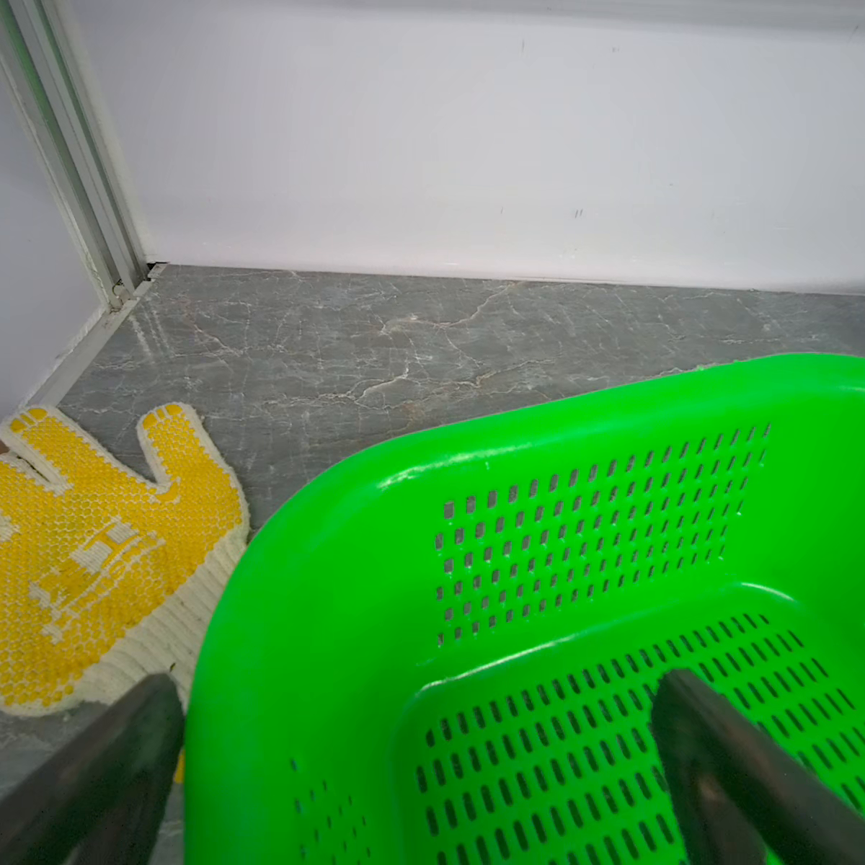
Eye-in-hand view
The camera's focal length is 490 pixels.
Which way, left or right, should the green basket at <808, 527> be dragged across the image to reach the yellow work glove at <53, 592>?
left
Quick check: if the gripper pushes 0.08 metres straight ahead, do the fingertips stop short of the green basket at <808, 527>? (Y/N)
Y
